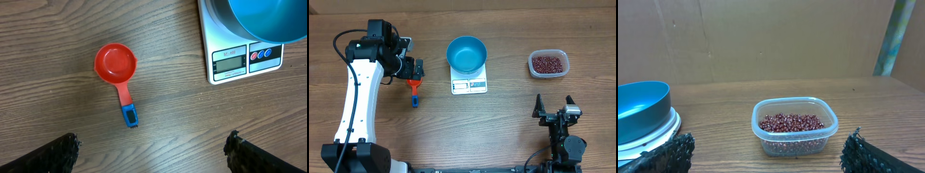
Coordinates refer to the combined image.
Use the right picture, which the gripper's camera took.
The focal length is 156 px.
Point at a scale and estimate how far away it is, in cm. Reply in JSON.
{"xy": [666, 130], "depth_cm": 33.5}
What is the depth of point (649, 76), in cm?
60.4
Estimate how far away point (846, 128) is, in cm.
36.6
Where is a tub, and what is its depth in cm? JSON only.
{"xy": [795, 141], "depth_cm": 25.4}
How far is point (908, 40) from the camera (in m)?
0.581
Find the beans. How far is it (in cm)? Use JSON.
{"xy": [791, 122], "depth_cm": 31.9}
